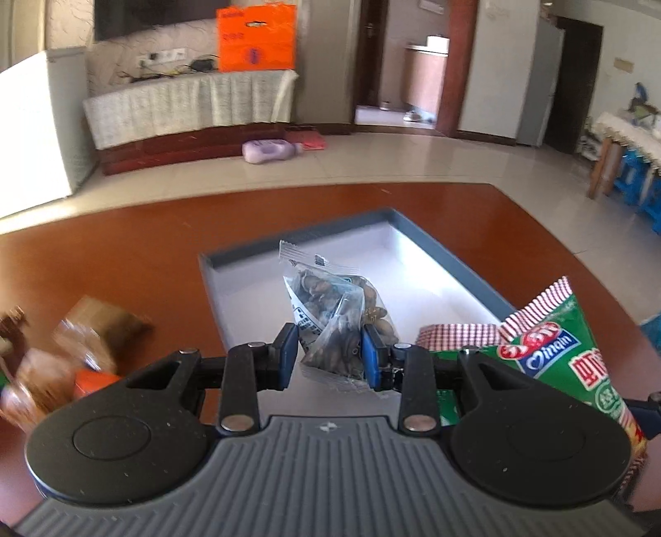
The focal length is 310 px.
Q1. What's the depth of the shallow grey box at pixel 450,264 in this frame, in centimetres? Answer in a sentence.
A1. The depth at the shallow grey box at pixel 450,264 is 25 centimeters.

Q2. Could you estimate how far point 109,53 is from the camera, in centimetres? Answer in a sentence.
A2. From the lens, point 109,53 is about 133 centimeters away.

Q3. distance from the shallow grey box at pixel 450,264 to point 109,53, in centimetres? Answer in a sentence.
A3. The vector from the shallow grey box at pixel 450,264 to point 109,53 has a length of 239 centimeters.

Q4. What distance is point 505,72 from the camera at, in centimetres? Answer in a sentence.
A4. The depth of point 505,72 is 220 centimeters.

